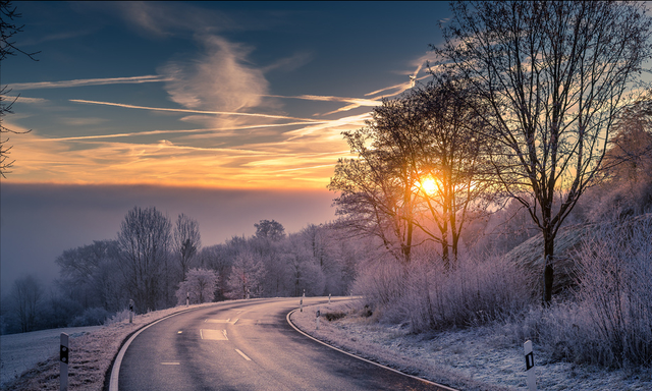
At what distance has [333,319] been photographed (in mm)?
27141

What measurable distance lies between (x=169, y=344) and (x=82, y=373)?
470 cm

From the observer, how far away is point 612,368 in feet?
29.0

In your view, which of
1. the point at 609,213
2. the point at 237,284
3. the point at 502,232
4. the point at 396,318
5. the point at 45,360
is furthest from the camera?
the point at 237,284

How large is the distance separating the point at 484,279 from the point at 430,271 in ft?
8.62

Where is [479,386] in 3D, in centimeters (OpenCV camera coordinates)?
(342, 426, 903)

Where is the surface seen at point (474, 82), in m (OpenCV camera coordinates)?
(5.33, -4.05, 14.58)

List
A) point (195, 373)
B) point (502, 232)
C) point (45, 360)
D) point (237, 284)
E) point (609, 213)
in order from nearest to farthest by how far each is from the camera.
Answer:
point (195, 373) < point (45, 360) < point (502, 232) < point (609, 213) < point (237, 284)

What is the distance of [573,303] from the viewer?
427 inches

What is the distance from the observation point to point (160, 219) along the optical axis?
58656mm

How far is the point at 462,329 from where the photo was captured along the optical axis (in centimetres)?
1508

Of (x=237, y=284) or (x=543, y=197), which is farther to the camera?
(x=237, y=284)

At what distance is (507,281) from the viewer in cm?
1485

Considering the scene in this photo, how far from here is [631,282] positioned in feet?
30.0

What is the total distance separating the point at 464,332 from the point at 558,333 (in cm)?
448

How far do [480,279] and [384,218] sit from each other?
1230cm

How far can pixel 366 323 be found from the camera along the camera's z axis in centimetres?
2155

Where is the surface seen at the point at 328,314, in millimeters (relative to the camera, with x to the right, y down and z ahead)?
(175, 8149, 27812)

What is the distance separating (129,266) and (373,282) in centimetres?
4748

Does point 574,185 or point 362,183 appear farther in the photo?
point 362,183

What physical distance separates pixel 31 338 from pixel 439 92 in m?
48.2

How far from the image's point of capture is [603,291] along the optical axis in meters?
9.48

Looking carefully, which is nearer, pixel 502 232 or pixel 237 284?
pixel 502 232
